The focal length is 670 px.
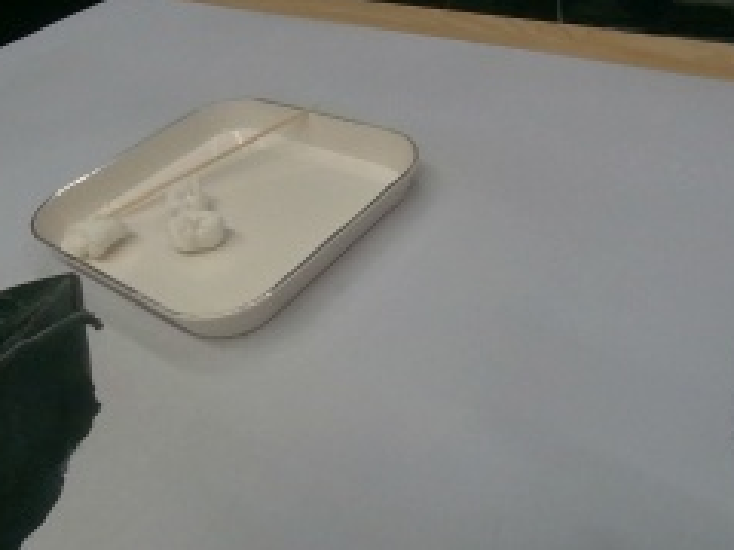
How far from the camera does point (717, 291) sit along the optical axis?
0.822 ft

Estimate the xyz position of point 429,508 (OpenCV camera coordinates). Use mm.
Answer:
(18, 69, 198)

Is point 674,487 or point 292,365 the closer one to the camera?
point 674,487

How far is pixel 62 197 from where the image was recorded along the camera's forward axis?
32.8 centimetres

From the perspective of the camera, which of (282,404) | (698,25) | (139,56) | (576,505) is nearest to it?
(576,505)

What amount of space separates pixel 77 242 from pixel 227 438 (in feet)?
0.47

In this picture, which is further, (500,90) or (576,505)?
(500,90)

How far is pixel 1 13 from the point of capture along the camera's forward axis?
0.89m

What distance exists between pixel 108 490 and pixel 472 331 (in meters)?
0.14

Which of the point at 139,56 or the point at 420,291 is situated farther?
the point at 139,56

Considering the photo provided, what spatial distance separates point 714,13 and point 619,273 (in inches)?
75.18

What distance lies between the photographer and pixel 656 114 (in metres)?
0.35

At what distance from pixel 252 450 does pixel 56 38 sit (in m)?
0.50

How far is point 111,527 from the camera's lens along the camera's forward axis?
8.05 inches

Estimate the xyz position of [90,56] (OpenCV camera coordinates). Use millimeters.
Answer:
(-224, -177, 525)

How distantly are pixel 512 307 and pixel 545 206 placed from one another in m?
0.07

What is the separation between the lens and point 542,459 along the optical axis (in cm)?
20.6

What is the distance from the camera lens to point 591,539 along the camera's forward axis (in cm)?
18.6

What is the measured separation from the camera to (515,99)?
0.38 metres

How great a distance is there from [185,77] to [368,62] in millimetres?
133

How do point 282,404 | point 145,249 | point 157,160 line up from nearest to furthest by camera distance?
point 282,404
point 145,249
point 157,160

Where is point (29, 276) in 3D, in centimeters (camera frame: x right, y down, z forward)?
(-15.9, 0.1, 30.7)

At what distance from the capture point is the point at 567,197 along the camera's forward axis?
0.31 metres
